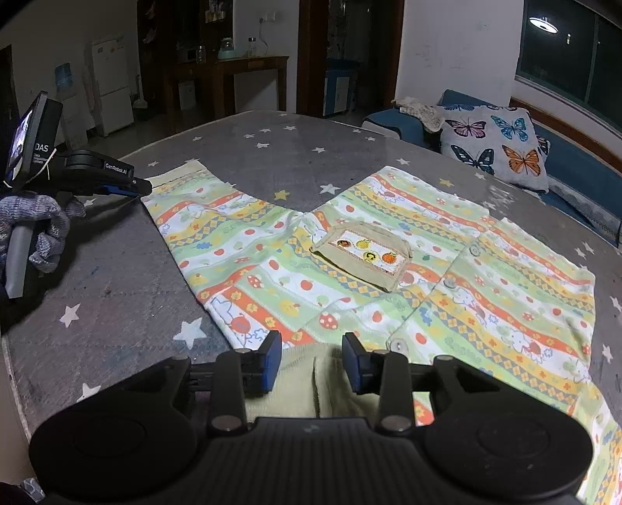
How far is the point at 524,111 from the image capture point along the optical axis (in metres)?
1.10

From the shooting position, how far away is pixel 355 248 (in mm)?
266

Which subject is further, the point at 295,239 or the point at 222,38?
the point at 222,38

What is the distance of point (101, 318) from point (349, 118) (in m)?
3.46

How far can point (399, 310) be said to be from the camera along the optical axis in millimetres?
202

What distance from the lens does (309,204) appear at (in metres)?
0.32

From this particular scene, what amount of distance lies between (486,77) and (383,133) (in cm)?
100.9

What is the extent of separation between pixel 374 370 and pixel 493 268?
0.23m

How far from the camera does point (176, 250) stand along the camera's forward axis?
0.25 m

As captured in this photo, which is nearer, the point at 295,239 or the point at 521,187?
the point at 295,239

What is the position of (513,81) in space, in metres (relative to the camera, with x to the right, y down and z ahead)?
(1.260, -1.170, 1.167)

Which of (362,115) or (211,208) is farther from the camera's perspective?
(362,115)

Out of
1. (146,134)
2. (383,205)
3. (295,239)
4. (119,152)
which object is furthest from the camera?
(146,134)

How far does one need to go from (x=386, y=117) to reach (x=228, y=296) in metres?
1.27

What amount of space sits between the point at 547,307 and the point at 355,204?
0.24 m

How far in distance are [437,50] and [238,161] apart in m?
1.82

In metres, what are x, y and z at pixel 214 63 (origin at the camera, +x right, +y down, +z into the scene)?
(-0.670, -1.429, 1.545)

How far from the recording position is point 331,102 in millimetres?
2861

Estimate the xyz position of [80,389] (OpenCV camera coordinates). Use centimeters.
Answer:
(-16.7, 8.7, 14.5)

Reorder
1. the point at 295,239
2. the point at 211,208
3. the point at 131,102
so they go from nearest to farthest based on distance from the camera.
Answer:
the point at 295,239 → the point at 211,208 → the point at 131,102

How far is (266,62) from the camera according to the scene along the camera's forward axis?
6.080 feet

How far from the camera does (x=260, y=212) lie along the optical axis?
0.30 metres

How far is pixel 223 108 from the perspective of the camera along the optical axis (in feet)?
5.72
